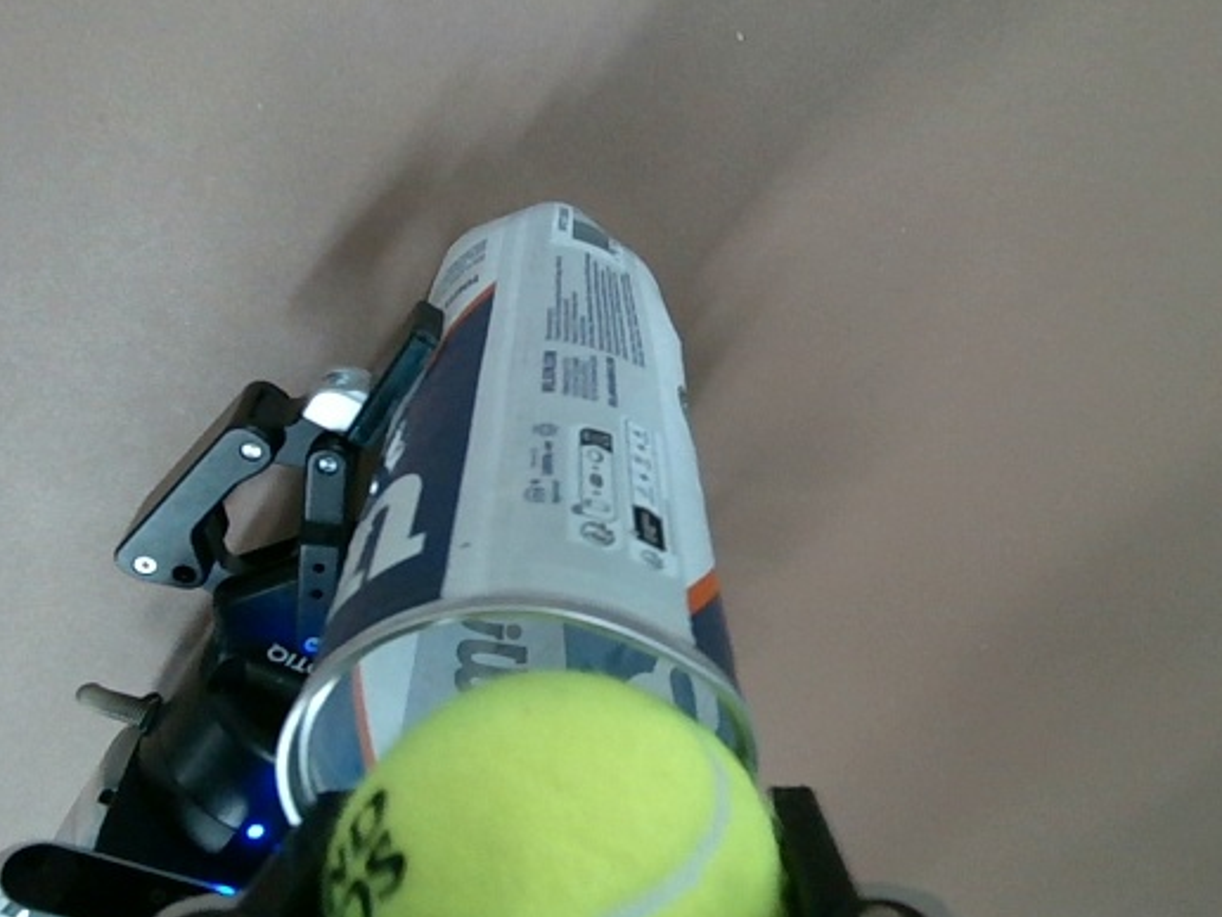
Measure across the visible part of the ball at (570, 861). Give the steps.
Physical span ≈ 5.8 cm
Edge pixels: (327, 861), (777, 861)
Span in the image = 777 − 327 = 450 px
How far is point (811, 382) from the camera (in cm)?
34.6
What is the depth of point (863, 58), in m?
0.282
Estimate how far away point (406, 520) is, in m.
0.157
